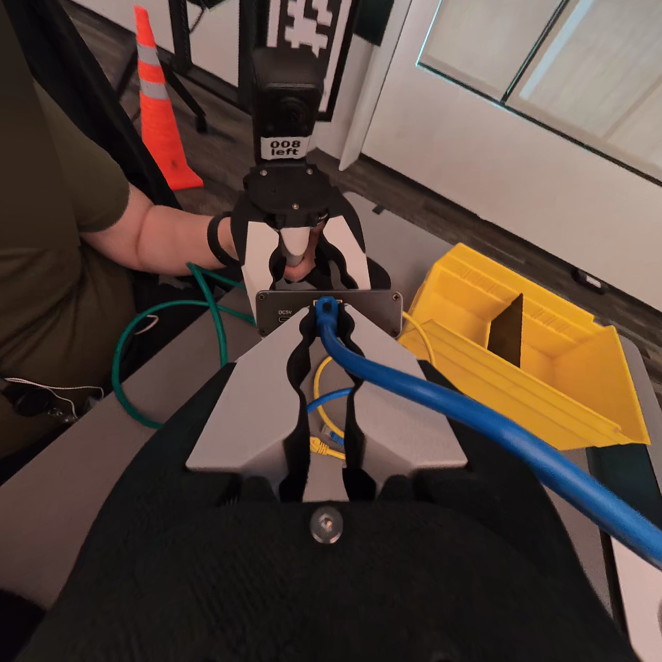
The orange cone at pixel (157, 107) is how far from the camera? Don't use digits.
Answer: Four feet
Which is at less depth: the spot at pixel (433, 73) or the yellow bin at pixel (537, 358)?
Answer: The yellow bin at pixel (537, 358)
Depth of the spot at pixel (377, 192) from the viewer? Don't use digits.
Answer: Eight feet
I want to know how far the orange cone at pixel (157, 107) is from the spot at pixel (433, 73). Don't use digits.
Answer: Six feet
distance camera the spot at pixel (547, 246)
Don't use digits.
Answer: Eight feet
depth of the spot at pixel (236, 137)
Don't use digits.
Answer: Seven feet
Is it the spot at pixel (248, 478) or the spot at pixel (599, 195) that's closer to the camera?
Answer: The spot at pixel (248, 478)
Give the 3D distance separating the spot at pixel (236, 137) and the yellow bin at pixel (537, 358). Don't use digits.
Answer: Eight feet
